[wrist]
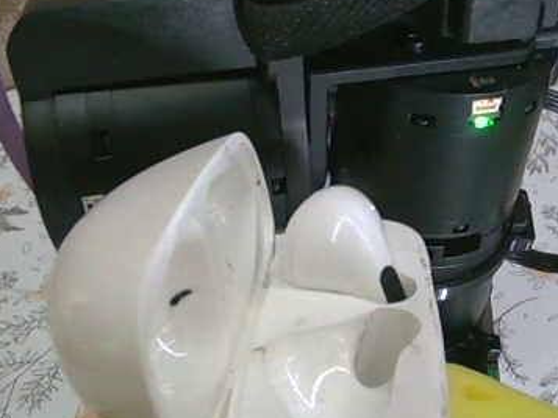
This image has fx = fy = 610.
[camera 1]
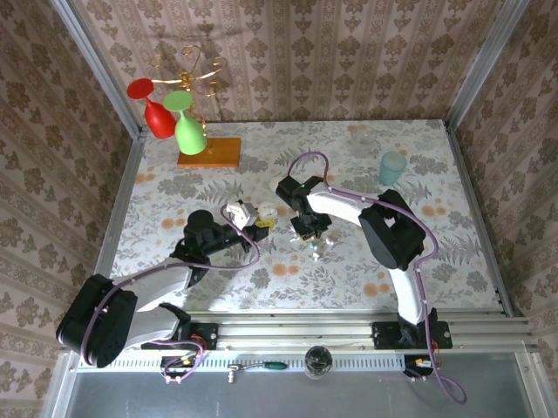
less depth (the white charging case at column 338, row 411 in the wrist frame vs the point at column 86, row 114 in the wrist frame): The white charging case at column 338, row 411 in the wrist frame.
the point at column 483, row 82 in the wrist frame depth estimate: 13.3cm.
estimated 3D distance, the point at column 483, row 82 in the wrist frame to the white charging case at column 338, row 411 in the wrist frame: 9.9cm.
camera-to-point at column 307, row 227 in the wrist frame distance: 7.4cm.
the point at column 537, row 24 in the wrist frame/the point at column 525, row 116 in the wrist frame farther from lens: The point at column 525, row 116 in the wrist frame.
